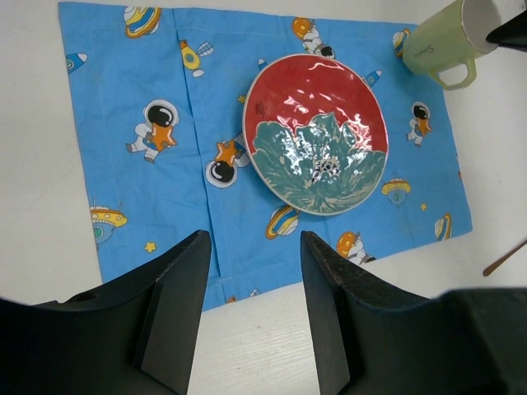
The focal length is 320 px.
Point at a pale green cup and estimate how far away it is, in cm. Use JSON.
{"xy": [449, 40], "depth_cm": 43.0}
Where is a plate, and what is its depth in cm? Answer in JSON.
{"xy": [315, 135], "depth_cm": 43.3}
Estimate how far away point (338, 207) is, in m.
0.420
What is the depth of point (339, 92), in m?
0.446
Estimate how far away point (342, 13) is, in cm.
48.3
